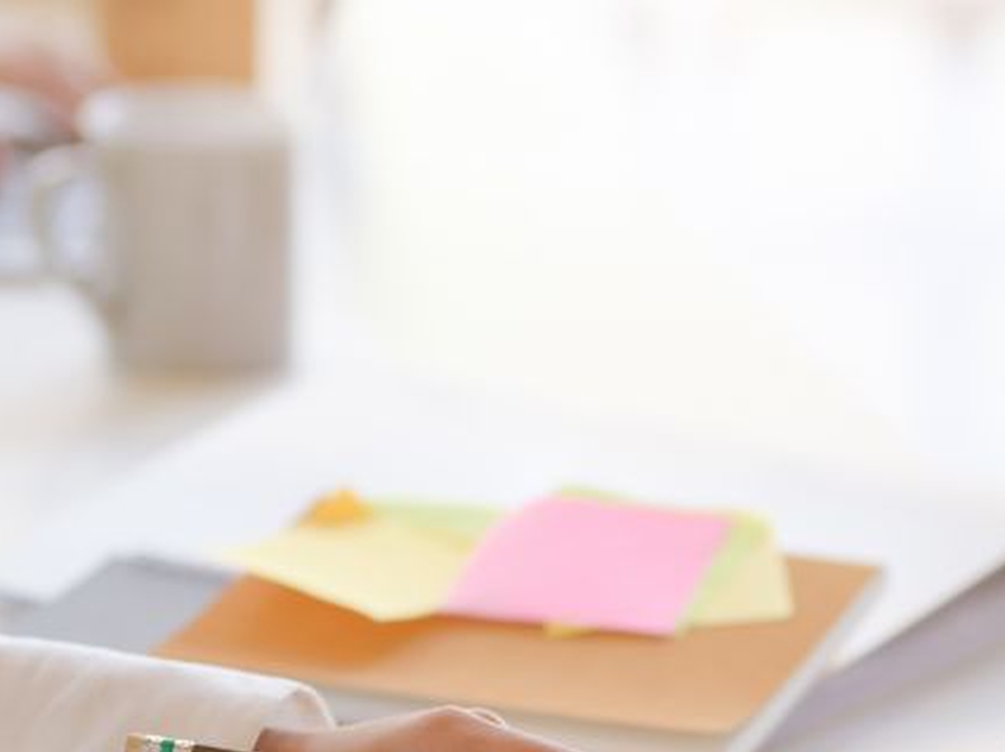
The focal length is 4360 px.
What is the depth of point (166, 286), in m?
1.617
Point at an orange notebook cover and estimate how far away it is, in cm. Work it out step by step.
Pixel: (529, 658)
Edge pixels: (156, 647), (815, 658)
Size in the image = √((815 − 156)² + (658 − 647)²) = 659 px
True size ≈ 18.8 cm
Depth = focal length × true size ÷ size in the image = 4360 × 18.8 ÷ 659 = 124.4 cm
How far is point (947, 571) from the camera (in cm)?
131.8
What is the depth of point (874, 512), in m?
1.365
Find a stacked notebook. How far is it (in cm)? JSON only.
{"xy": [529, 670], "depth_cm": 123.9}
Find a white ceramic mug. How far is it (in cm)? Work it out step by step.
Pixel: (175, 225)
Edge pixels: (123, 90), (230, 371)
Size in the image = √((230 − 123)² + (371 − 90)²) = 301 px
True size ≈ 11.1 cm
Depth = focal length × true size ÷ size in the image = 4360 × 11.1 ÷ 301 = 160.8 cm
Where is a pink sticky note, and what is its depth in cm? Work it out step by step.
Pixel: (590, 566)
Edge pixels: (456, 578), (716, 557)
Size in the image = √((716 − 456)² + (578 − 557)²) = 261 px
True size ≈ 7.7 cm
Depth = focal length × true size ÷ size in the image = 4360 × 7.7 ÷ 261 = 128.6 cm
